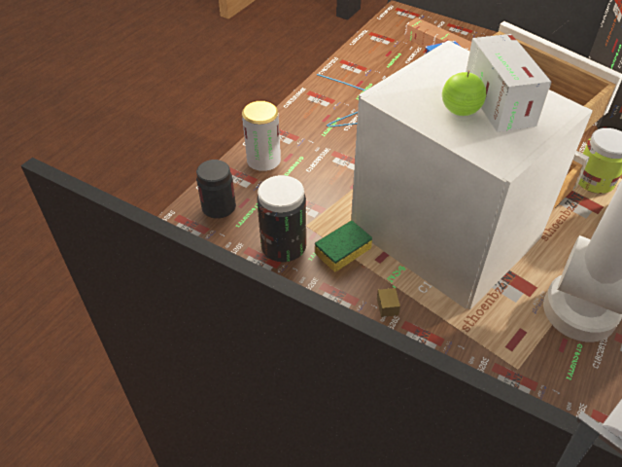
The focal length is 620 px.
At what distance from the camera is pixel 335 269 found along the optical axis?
1042 millimetres

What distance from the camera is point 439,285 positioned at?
1.01 m

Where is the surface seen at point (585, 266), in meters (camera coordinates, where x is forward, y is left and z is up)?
(0.883, -0.399, -0.047)

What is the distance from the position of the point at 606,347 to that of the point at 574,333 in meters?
0.06

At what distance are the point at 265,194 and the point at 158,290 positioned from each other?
224mm

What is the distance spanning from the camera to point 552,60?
3.403 ft

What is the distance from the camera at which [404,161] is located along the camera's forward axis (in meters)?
0.91

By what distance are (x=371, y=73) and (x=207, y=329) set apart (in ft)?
2.68

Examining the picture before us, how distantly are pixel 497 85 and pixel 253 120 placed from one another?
0.46 meters

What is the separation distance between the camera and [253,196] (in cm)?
117.2

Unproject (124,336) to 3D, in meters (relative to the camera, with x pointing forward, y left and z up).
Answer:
(1.071, 0.313, -0.173)

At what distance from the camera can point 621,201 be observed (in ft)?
2.49

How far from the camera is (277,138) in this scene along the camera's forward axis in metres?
1.18

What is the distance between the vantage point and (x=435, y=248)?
0.97 meters
